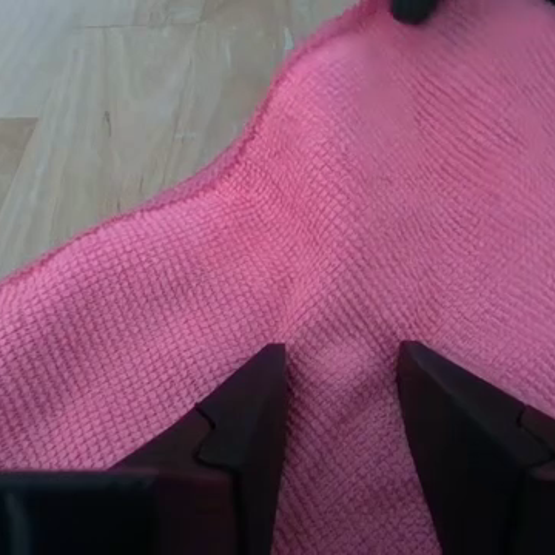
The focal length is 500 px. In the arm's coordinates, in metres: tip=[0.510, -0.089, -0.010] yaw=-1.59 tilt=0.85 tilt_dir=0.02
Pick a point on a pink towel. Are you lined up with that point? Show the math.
Pink towel: pixel (339, 417)
Going straight down, the gripper lands at: (344, 368)
Gap right in the picture ≈ -0.002 m
Gap up in the picture ≈ -0.012 m
Picture right, in the arm's axes = (cos(yaw), sin(yaw)) = (cos(-1.59), sin(-1.59)) = (-0.019, -1.000)
Picture up, in the arm's axes = (-sin(yaw), cos(yaw)) = (1.000, -0.019)
Move = gap right * picture right + gap up * picture up = -0.002 * (-0.019, -1.000) + (-0.012) * (1.000, -0.019) = (-0.012, 0.002) m
New position = tip + move = (0.510, -0.089) + (-0.012, 0.002) = (0.498, -0.087) m
Distance to move = sqrt((-0.012)^2 + 0.002^2) = 0.012 m
Lined up (within 0.02 m)? 0.012 < 0.02, so yes
